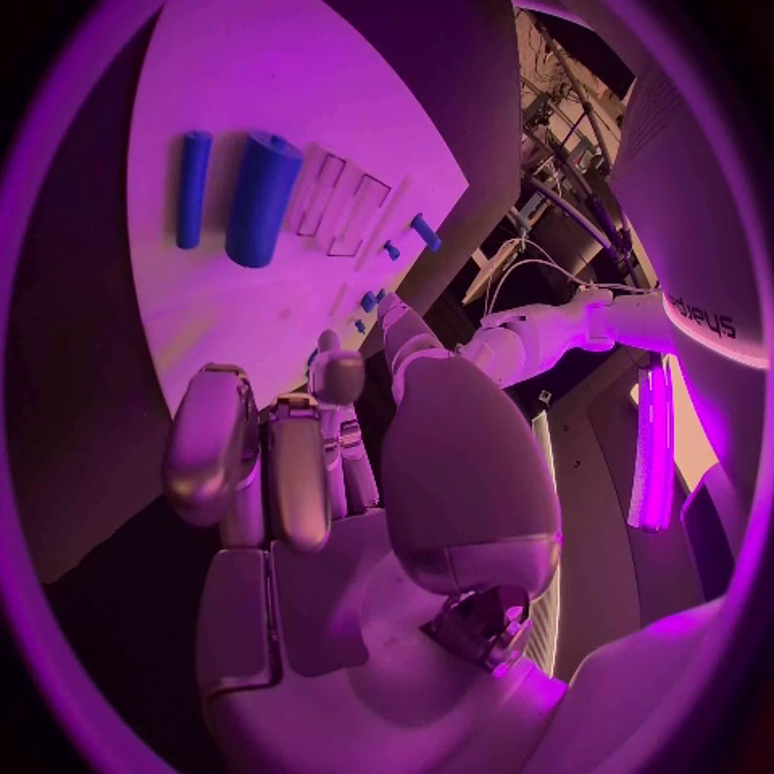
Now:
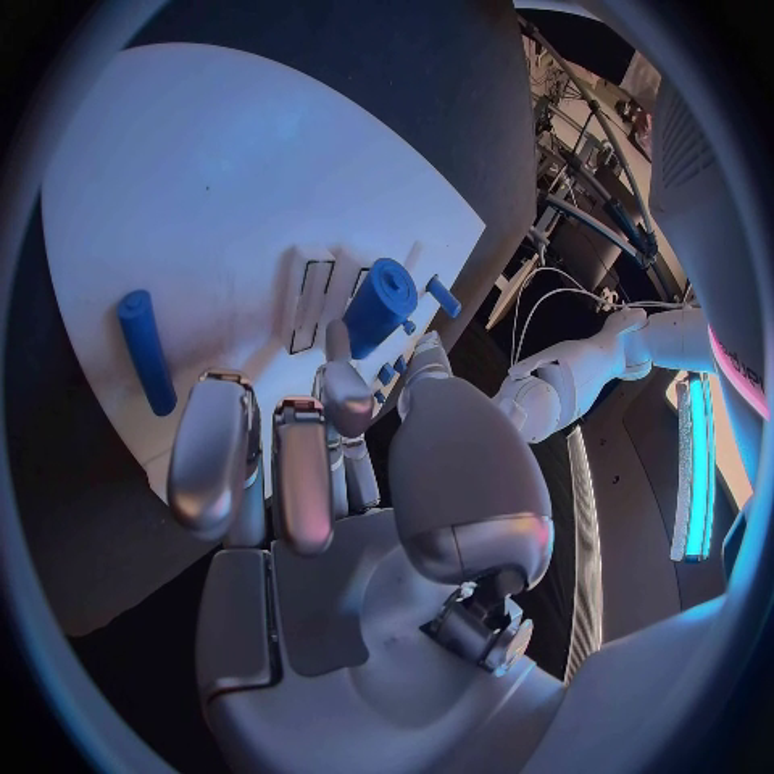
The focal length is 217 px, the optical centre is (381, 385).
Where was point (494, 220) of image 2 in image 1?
[477, 183]
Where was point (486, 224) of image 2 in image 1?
[469, 184]
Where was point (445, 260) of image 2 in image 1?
[430, 203]
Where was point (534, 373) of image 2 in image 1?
[503, 325]
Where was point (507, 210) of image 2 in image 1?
[490, 178]
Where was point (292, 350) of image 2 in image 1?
[299, 232]
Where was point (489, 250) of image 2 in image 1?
[470, 212]
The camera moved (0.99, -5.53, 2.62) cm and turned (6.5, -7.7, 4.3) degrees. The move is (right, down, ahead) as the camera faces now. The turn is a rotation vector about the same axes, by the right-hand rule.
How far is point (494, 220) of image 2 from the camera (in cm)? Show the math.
Same point in image 1: (477, 183)
Lens distortion: too large to triangulate
Depth ~ 27.7 cm
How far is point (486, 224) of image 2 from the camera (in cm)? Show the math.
Same point in image 1: (469, 184)
Lens distortion: too large to triangulate
Depth ~ 26.6 cm
